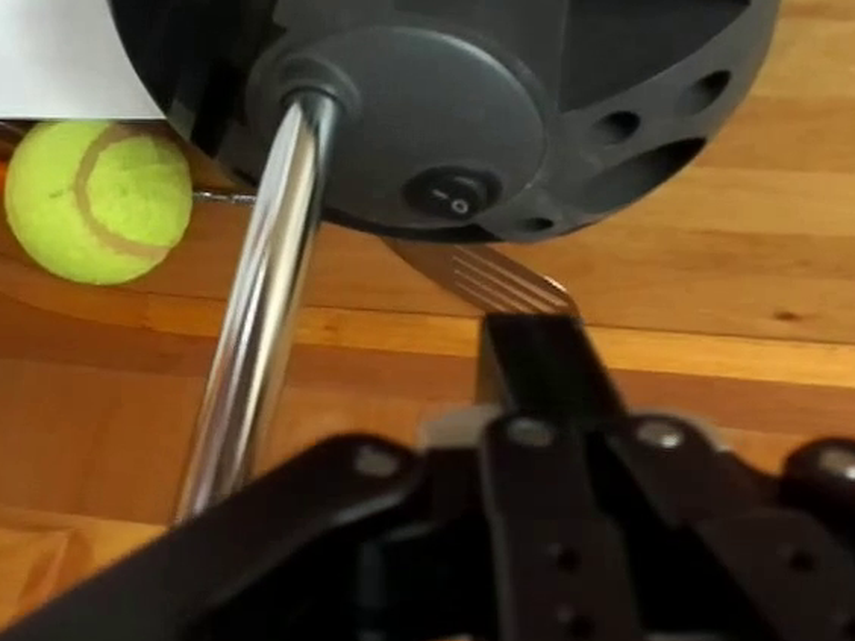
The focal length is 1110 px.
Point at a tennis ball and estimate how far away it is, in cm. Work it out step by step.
Position in the image: (97, 203)
Edges: (2, 203), (193, 203)
Apparent span = 193 - 2 = 191 px
Actual span: about 6.3 cm
Depth = focal length * actual span / apparent span = 1110 * 6.3 / 191 = 36.6 cm
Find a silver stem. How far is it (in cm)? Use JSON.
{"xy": [263, 308], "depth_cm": 20.6}
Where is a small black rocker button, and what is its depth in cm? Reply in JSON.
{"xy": [452, 194], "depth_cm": 25.6}
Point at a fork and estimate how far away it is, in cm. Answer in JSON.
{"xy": [485, 279], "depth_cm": 40.6}
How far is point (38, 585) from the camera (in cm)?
29.6
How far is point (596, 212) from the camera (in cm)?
28.1
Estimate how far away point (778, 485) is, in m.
0.123
